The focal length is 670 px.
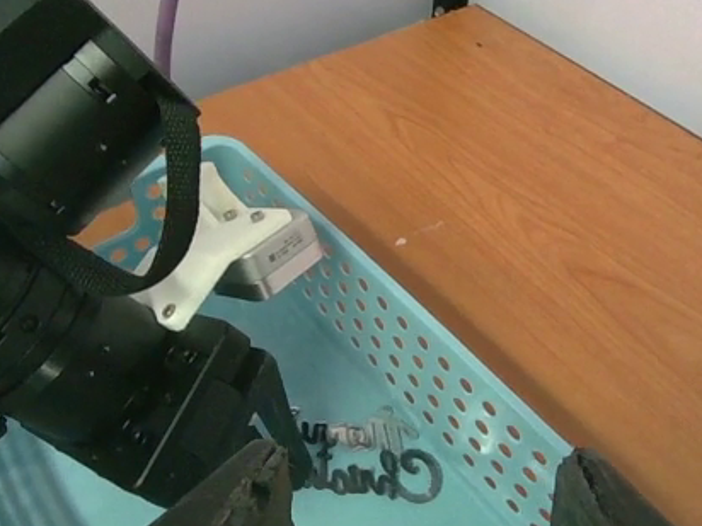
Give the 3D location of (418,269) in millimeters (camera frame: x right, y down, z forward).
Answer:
(45, 4, 441)

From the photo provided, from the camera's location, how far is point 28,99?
185 mm

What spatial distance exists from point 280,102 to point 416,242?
18.9 cm

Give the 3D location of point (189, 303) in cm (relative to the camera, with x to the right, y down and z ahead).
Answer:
(-6.1, 1.5, 26.3)

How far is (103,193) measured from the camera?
0.679ft

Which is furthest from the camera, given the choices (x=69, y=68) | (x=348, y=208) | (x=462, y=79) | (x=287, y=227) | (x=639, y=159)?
(x=462, y=79)

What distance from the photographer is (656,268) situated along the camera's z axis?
441mm

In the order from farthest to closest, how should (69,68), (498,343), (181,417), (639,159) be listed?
1. (639,159)
2. (498,343)
3. (181,417)
4. (69,68)

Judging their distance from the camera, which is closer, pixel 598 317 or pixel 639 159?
pixel 598 317

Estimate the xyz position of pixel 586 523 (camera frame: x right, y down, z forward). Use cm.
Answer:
(2.8, 3.1, 7.7)

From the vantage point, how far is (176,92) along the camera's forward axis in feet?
0.660

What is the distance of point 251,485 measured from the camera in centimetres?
8.1

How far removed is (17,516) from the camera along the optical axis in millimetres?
330

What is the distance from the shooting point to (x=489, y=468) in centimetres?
31.5

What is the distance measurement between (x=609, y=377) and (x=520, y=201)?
155 millimetres

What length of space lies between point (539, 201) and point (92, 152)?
0.360m

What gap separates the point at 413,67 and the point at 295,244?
36.0 cm

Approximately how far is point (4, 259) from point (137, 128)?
0.182 ft

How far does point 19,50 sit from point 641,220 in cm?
42.0

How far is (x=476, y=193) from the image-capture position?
491 mm

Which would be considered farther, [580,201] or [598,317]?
[580,201]

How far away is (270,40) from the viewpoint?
0.650 metres

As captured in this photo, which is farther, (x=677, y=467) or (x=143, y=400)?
(x=677, y=467)
